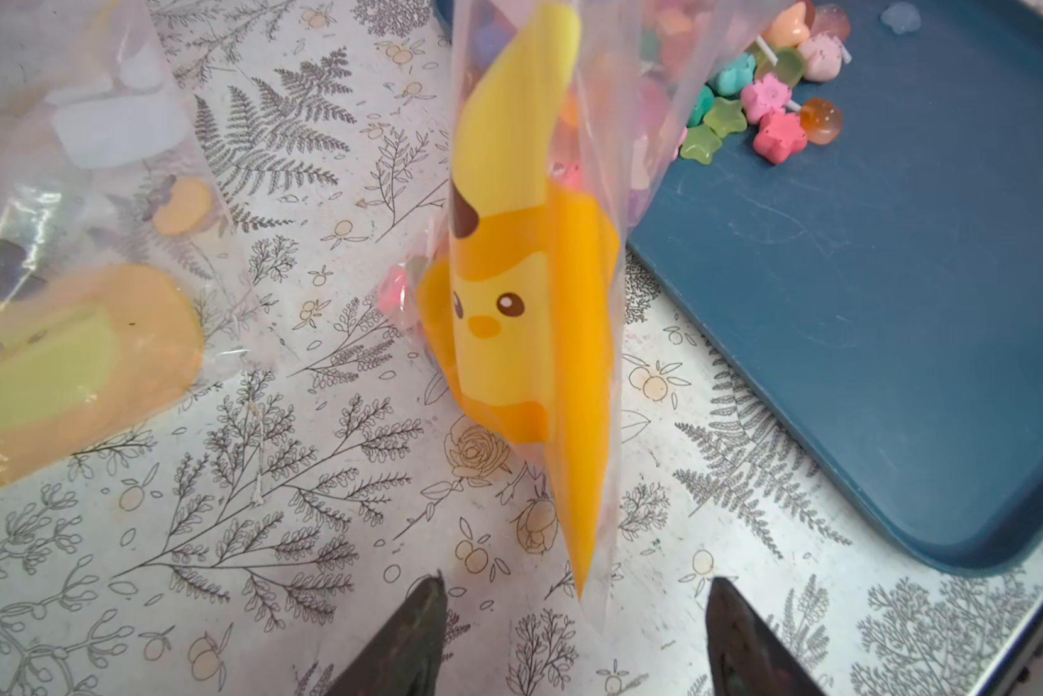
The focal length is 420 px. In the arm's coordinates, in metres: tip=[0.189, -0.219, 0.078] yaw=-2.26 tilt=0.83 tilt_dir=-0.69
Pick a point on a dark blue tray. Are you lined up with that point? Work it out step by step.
Dark blue tray: at (940, 283)
Going straight down, the gripper lands at: (580, 564)
Error right in the image ~ 0.163 m
Error up in the image ~ 0.107 m
Image right, in the arm's axes = (cos(yaw), sin(yaw)) = (cos(-2.26), sin(-2.26)) = (-0.636, -0.772)
Image up, in the arm's axes = (-sin(yaw), cos(yaw)) = (0.772, -0.636)
Move = error right * image right + error up * image up = 0.163 * (-0.636, -0.772) + 0.107 * (0.772, -0.636) = (-0.021, -0.194) m
New position = tip + move = (0.189, -0.219) + (-0.021, -0.194) = (0.168, -0.413) m
Distance to move = sqrt((-0.021)**2 + (-0.194)**2) = 0.195 m
Lined up (within 0.02 m)? 0.195 >= 0.02, so no
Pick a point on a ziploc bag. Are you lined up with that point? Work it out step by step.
Ziploc bag: at (119, 314)
Going straight down, the gripper lands at: (580, 564)
Error right in the image ~ -0.205 m
Error up in the image ~ 0.094 m
Image right, in the arm's axes = (cos(yaw), sin(yaw)) = (cos(-2.26), sin(-2.26)) = (-0.636, -0.772)
Image up, in the arm's axes = (-sin(yaw), cos(yaw)) = (0.772, -0.636)
Move = error right * image right + error up * image up = -0.205 * (-0.636, -0.772) + 0.094 * (0.772, -0.636) = (0.203, 0.098) m
New position = tip + move = (0.189, -0.219) + (0.203, 0.098) = (0.392, -0.121) m
Distance to move = sqrt(0.203**2 + 0.098**2) = 0.225 m
Lined up (within 0.02 m)? 0.225 >= 0.02, so no
